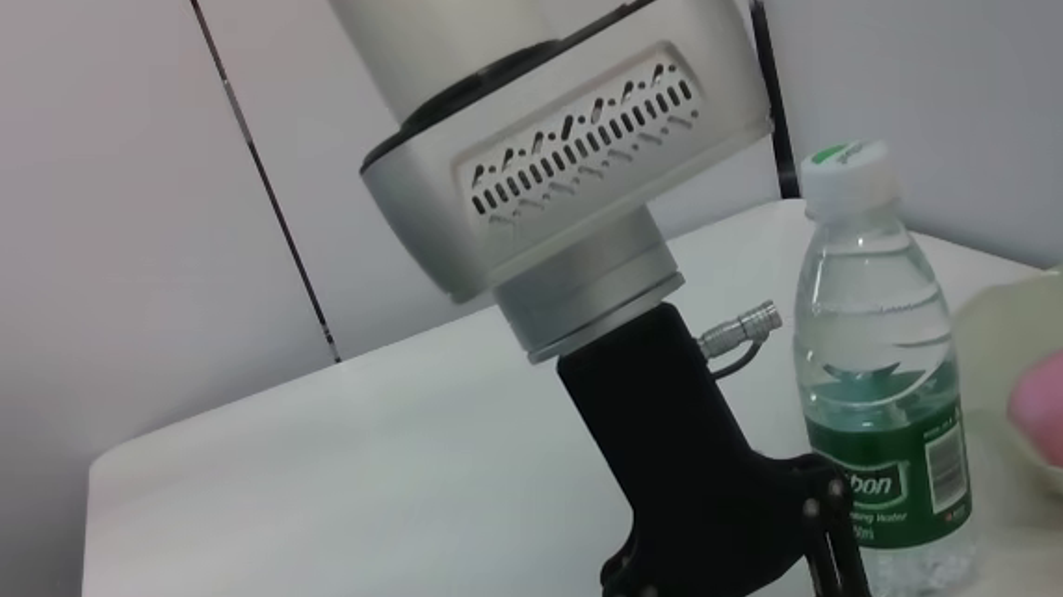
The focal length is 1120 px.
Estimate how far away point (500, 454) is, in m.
0.673
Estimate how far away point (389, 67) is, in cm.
30.9
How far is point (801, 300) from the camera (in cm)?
42.7
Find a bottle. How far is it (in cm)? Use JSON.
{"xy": [874, 343], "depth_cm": 40.8}
